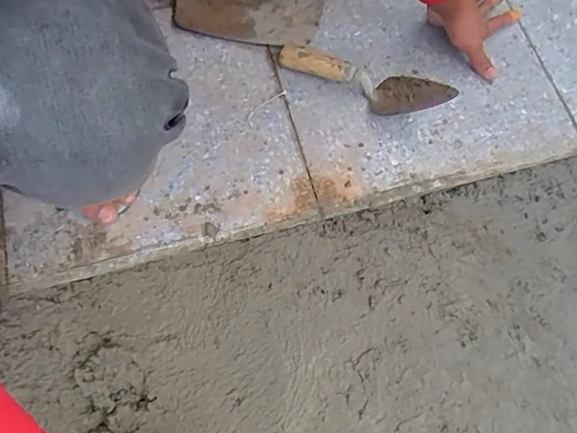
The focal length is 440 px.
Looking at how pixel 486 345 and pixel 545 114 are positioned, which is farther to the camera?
pixel 545 114

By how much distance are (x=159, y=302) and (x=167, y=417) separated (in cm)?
13.3

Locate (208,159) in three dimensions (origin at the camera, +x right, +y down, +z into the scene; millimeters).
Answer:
(-109, -77, 606)

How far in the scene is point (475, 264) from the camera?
1.903ft

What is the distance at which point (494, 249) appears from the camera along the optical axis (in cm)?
58.7

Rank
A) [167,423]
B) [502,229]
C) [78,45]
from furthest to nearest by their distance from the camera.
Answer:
[502,229] > [167,423] > [78,45]

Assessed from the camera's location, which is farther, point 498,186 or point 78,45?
point 498,186

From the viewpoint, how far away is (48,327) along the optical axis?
535 mm

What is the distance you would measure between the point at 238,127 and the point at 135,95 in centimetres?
39.6

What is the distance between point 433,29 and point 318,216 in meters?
0.355

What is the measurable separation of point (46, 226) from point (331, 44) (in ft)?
1.566

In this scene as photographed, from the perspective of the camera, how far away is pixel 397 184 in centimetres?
60.7

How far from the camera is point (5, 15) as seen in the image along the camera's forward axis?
207 mm

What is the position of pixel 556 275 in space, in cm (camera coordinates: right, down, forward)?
(34.8, 7.6, 57.9)

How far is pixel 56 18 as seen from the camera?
213mm

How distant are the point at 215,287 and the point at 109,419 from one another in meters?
0.191

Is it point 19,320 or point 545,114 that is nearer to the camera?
point 19,320

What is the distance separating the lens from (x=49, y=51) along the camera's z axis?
0.208 metres

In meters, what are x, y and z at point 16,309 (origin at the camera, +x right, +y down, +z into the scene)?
(-0.329, 0.113, 0.538)

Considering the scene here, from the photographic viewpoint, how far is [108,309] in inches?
21.39

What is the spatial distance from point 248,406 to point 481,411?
27.5 centimetres

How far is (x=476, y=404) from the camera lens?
529 millimetres

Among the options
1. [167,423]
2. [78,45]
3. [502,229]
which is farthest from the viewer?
[502,229]
